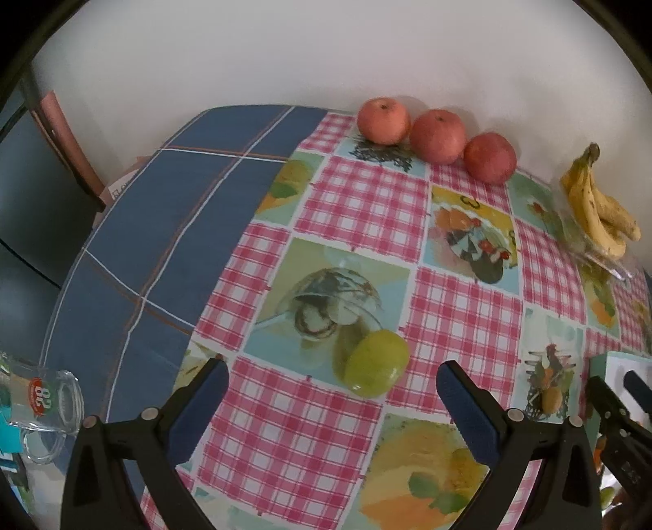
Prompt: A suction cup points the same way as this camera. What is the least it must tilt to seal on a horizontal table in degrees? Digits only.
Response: 29

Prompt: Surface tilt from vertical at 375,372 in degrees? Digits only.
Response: 69

